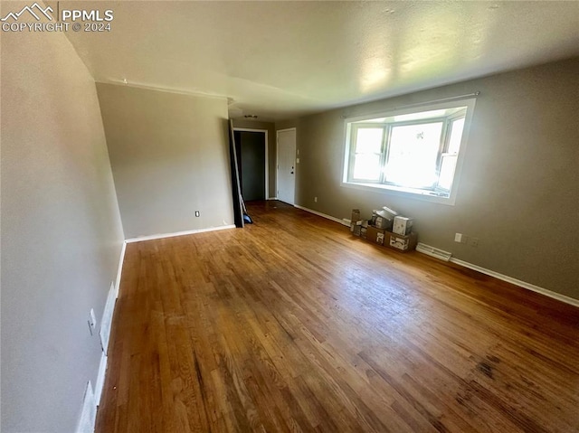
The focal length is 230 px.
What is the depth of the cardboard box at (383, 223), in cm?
374.4
